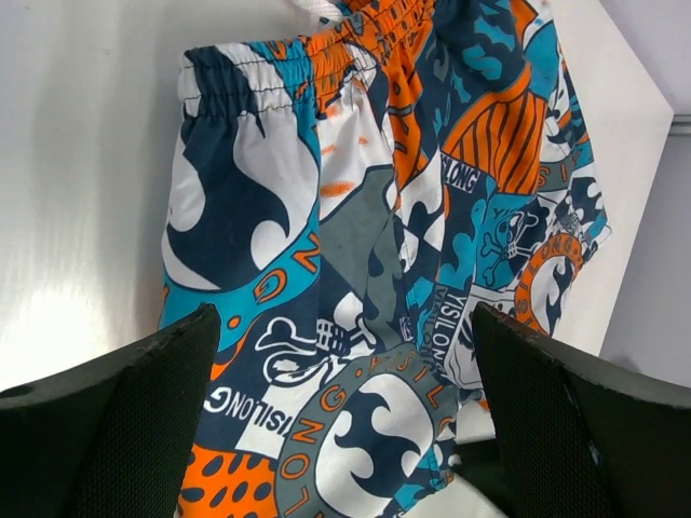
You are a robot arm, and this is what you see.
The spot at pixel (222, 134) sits 6.1 inches from the camera.
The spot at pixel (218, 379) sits 7.3 inches from the camera.
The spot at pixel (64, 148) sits 7.0 inches from the camera.
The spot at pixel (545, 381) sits 3.7 inches from the camera.
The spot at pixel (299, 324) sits 7.7 inches from the camera.
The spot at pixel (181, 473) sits 4.7 inches from the camera.
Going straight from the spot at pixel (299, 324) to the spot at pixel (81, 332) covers 4.0 inches.
